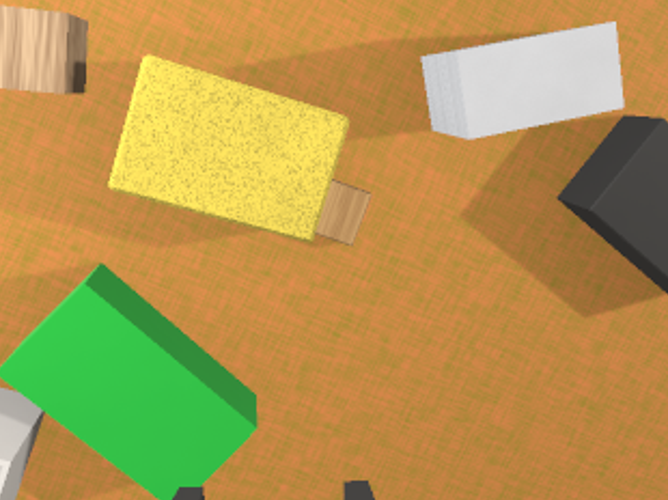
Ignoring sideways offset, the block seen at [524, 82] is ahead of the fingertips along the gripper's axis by 0.175 m.
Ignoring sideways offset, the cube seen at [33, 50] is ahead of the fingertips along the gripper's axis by 0.170 m.
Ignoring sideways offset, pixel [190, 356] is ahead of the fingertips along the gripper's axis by 0.181 m.
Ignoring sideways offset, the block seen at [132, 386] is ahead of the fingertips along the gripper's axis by 0.163 m.
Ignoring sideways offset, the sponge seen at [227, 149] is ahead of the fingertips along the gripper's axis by 0.171 m.
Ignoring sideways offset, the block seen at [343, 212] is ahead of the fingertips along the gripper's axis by 0.202 m.
